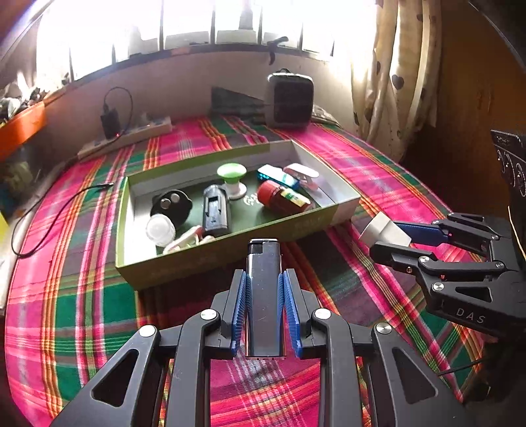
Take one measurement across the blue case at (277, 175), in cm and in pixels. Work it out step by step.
Real span: about 5.5 cm
Edges: (257, 170), (299, 182)
Span in the image = sqrt((299 - 257)^2 + (182 - 170)^2) = 44 px
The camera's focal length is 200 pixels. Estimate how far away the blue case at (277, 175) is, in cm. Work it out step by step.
Depth = focal length * real span / span in the image = 200 * 5.5 / 44 = 25.0 cm
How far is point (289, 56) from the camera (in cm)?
46.5
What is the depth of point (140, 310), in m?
0.135
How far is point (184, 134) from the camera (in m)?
0.398
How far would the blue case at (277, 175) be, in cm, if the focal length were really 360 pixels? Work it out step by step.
Depth = focal length * real span / span in the image = 360 * 5.5 / 44 = 45.0 cm
